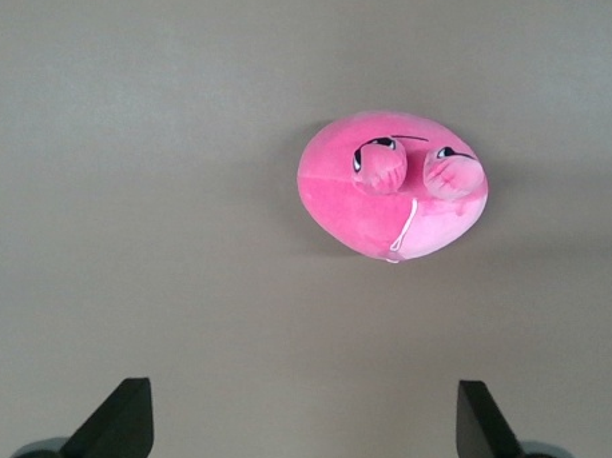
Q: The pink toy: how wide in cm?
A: about 17.0 cm
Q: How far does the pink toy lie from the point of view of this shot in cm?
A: about 40.9 cm
